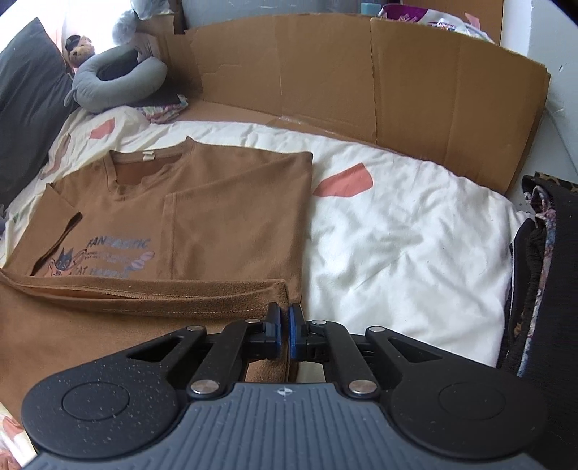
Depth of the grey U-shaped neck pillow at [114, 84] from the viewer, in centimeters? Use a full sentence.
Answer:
The grey U-shaped neck pillow at [114, 84] is at a depth of 47.5 cm.
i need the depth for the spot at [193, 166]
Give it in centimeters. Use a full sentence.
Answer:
The range from the camera to the spot at [193, 166] is 37.3 cm.
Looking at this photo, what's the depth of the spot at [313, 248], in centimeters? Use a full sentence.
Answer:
The spot at [313, 248] appears at a camera distance of 27.2 cm.
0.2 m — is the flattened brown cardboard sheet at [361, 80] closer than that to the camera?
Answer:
no
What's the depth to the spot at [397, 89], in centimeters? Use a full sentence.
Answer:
The distance from the camera to the spot at [397, 89] is 30.7 cm.
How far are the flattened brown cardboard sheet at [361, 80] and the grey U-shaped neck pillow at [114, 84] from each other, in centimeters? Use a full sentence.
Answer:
distance from the flattened brown cardboard sheet at [361, 80] to the grey U-shaped neck pillow at [114, 84] is roughly 57.8 cm
